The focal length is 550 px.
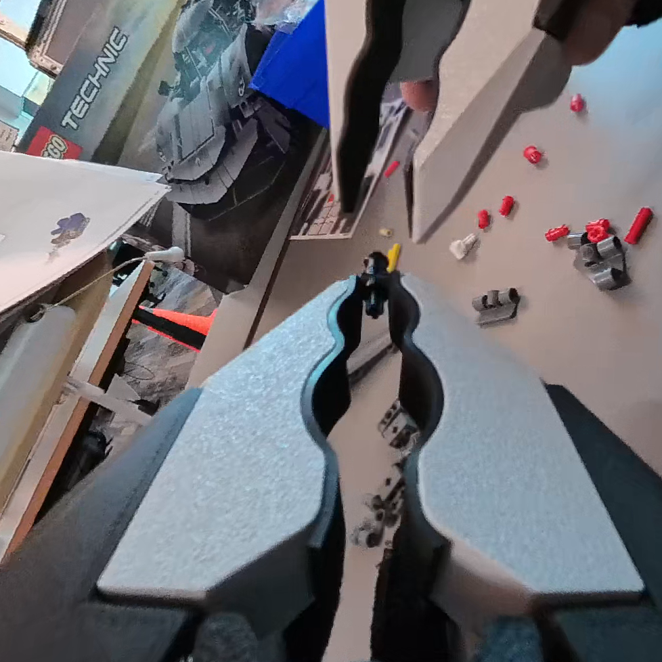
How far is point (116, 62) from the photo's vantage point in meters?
0.588

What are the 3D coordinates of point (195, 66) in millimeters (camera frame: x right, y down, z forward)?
(-145, -293, 622)

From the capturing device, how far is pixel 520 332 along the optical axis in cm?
24.5

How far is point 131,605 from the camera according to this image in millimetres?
64

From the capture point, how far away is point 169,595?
2.53 inches

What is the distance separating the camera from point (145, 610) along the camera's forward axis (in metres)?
0.064

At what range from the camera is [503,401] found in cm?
8.9

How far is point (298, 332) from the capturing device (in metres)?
0.109

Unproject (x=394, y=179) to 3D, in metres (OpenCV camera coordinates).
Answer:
(0.055, -0.124, 0.442)

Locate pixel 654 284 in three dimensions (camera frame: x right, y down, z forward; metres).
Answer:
(0.123, -0.018, 0.196)

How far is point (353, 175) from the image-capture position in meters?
0.175

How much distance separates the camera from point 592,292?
0.722ft
